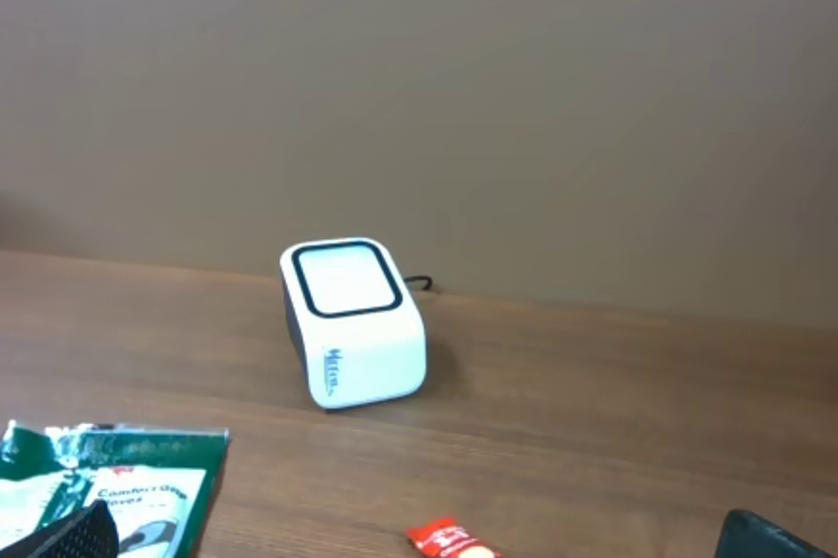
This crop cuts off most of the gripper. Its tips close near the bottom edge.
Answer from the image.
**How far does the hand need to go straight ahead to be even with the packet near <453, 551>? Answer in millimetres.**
Close to 166 mm.

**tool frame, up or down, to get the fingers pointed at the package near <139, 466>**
Shift down.

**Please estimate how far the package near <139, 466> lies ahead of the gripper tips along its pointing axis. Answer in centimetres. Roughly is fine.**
23 cm forward.

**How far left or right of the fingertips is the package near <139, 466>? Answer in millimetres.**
About 169 mm to the left, I think.

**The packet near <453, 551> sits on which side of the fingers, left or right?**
My answer: right.

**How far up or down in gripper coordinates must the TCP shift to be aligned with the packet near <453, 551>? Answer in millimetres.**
Move the gripper 173 mm down.

